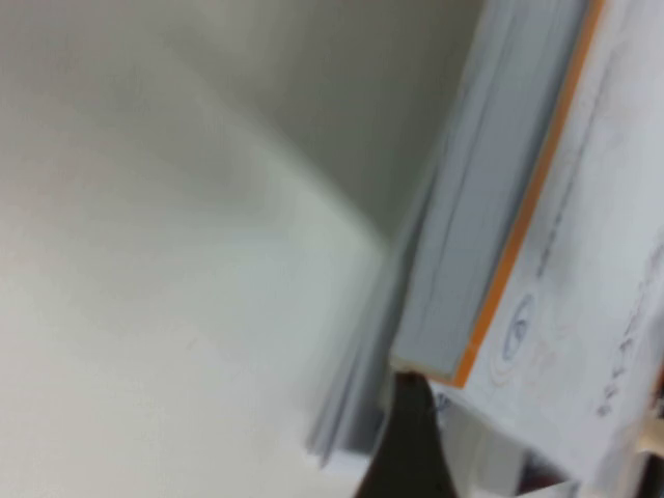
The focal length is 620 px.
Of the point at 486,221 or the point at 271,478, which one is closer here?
the point at 486,221

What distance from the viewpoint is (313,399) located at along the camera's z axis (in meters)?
0.199

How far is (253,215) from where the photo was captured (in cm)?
16.0

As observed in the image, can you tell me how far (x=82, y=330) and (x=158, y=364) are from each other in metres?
0.023

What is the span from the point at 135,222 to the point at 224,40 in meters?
0.045

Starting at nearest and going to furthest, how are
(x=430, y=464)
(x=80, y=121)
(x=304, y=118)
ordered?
1. (x=430, y=464)
2. (x=80, y=121)
3. (x=304, y=118)

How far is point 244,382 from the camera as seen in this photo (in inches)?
6.78

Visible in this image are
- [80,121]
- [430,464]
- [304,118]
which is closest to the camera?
[430,464]

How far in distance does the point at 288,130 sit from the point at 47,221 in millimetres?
66

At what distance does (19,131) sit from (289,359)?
101 mm

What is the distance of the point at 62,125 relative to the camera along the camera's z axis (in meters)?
0.115

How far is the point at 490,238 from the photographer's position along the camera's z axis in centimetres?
13.4

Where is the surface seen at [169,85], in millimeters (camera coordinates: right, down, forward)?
(-33, -36, 131)

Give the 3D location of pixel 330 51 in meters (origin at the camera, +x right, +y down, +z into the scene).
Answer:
(0.001, -0.054, 0.164)

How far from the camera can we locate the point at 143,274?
138mm

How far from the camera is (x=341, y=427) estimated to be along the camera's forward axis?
0.200m

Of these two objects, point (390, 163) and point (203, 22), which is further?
point (390, 163)

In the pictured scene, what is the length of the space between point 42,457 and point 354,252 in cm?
10.5

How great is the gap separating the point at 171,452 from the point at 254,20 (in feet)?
0.346

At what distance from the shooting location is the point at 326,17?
160 millimetres

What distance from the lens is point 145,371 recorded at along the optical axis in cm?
14.4

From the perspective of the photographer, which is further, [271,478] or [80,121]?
[271,478]

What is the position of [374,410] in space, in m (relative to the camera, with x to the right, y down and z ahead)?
(0.015, 0.050, 0.205)
